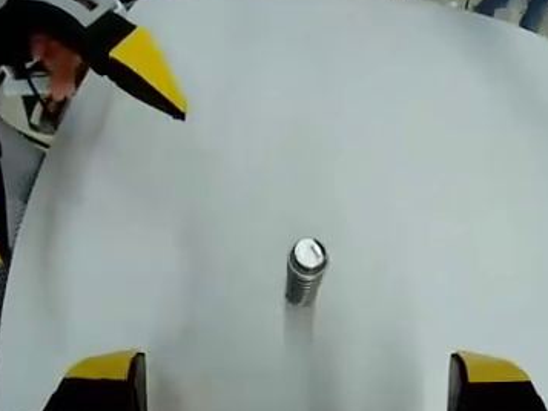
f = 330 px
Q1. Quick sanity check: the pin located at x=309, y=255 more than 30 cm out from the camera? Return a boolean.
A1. false

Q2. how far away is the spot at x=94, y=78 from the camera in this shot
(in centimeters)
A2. 26.7 cm

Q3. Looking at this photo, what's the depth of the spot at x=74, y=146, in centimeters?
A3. 22.2 cm

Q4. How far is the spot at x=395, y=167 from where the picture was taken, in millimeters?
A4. 207 mm

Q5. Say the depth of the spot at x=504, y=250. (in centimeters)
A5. 17.5 cm

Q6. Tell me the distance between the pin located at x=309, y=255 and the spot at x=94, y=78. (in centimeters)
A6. 28.0 cm

